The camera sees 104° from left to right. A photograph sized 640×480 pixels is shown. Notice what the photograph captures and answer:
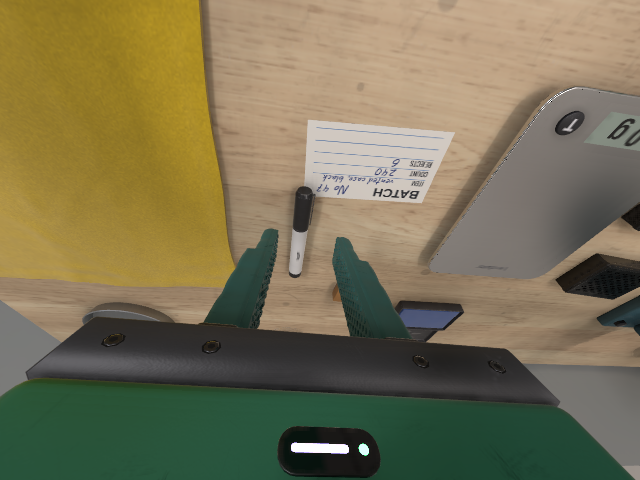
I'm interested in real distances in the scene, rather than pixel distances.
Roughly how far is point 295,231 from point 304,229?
0.43 inches

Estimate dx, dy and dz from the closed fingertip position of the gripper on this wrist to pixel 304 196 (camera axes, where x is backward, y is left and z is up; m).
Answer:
(-0.033, 0.003, 0.047)

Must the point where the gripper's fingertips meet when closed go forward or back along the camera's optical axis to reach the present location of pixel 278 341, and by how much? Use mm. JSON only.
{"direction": "back", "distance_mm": 136}

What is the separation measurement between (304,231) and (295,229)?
0.033ft

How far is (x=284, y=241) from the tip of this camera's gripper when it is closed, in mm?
106

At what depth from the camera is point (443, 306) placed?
1.364 feet

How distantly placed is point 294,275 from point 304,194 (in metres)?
0.129

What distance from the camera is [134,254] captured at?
1.029ft

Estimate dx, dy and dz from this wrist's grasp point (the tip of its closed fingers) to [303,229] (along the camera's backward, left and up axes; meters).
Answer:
(-0.063, 0.006, 0.017)

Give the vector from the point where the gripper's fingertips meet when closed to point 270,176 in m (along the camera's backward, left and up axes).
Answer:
(-0.036, 0.037, 0.067)

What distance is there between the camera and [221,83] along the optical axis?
18.7 centimetres

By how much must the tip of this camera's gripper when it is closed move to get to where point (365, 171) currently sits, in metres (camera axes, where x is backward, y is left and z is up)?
(-0.034, -0.055, 0.071)

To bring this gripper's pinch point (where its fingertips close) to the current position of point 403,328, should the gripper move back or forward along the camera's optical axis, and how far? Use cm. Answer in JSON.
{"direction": "back", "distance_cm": 10.5}

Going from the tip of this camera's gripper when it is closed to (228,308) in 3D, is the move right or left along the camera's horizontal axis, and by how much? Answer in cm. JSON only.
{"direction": "left", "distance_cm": 2.4}

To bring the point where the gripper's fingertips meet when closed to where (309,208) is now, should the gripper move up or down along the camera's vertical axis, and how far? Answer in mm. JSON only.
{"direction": "up", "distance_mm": 37}

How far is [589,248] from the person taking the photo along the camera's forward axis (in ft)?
1.084

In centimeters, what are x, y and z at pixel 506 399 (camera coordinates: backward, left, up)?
(-6.5, -4.8, -4.1)

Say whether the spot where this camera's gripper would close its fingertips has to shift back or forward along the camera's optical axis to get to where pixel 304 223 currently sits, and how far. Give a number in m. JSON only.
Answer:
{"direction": "forward", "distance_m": 0.057}

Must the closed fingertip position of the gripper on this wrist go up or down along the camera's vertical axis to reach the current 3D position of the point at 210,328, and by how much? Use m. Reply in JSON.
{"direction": "down", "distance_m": 0.020}

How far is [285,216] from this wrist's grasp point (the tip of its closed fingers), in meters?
0.083
